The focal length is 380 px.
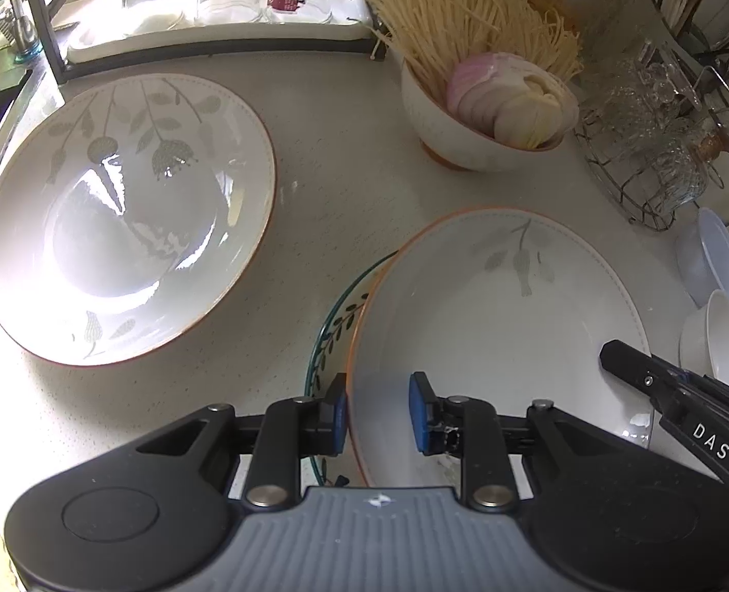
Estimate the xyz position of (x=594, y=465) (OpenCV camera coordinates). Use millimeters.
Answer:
(45, 34, 61)

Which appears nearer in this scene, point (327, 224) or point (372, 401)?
point (372, 401)

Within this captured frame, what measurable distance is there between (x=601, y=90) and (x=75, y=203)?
0.430m

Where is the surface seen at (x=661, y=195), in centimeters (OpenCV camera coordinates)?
(28.4, -9.7, 28.0)

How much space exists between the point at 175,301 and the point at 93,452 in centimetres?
9.5

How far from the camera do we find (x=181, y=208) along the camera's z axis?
0.663ft

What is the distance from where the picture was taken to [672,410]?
0.428 ft

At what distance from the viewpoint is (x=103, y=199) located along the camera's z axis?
0.192m

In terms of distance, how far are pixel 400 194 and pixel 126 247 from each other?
0.570 feet

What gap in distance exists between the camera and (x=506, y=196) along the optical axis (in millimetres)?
270

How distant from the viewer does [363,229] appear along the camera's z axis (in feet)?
0.756

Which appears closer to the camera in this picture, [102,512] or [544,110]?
[102,512]

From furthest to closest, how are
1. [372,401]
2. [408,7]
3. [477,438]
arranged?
[408,7]
[372,401]
[477,438]

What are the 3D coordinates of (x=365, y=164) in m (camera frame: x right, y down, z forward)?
(0.000, -0.088, 0.248)

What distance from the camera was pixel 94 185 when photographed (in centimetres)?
19.2

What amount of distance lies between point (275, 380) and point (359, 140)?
0.557 feet

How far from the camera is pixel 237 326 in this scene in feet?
0.636

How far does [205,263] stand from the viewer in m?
0.190

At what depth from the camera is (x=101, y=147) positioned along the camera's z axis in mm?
196

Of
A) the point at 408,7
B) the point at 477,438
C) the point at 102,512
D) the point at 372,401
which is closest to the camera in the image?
the point at 102,512

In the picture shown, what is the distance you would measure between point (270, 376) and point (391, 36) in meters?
0.208

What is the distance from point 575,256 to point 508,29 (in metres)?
0.154

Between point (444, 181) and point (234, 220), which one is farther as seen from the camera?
point (444, 181)
